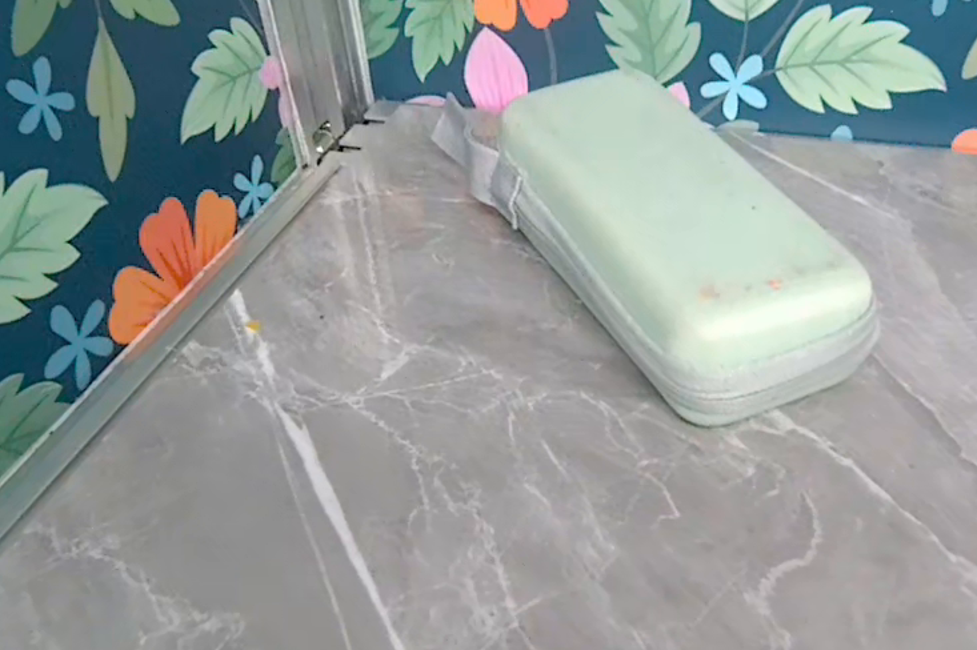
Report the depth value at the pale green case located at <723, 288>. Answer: Roughly 25.7 cm.
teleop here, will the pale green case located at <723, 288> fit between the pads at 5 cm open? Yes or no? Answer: No.
